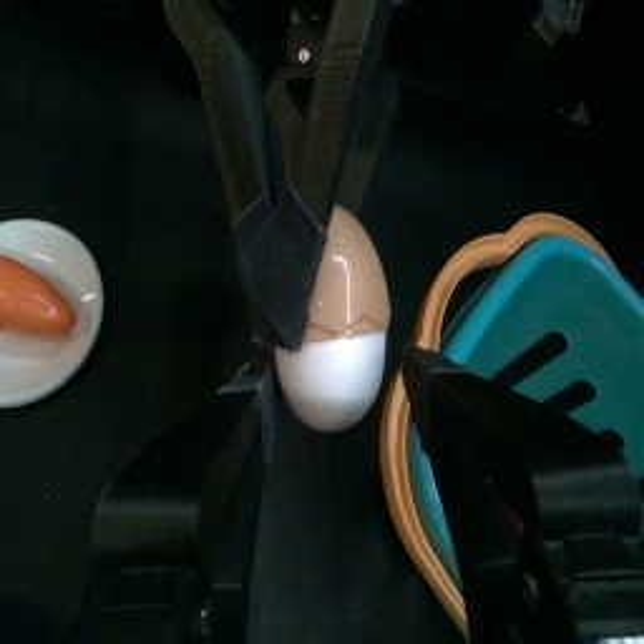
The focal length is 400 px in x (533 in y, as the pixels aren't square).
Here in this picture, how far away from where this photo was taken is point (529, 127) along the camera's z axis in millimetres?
430

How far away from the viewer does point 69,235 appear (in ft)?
0.918

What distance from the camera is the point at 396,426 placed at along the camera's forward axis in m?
0.182

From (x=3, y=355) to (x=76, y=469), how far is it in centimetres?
7.5

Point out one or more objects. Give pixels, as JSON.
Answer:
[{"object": "egg", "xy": [328, 315]}]

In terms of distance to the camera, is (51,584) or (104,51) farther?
(104,51)

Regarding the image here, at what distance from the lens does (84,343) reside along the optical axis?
262mm

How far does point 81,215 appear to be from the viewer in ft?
0.971

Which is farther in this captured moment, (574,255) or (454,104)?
(454,104)

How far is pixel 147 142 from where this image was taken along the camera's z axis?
33.0 cm

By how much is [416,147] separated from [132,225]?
0.270 meters

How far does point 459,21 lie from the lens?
49.1cm

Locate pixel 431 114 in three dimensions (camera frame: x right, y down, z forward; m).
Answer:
(0.113, -0.162, 0.413)

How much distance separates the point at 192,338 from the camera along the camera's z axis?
288 mm

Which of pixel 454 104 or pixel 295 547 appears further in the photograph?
pixel 454 104

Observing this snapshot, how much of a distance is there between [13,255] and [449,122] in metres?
0.401

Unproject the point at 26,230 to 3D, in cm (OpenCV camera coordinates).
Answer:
(-20.8, -4.7, 27.3)

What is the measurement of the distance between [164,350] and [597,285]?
0.282 metres
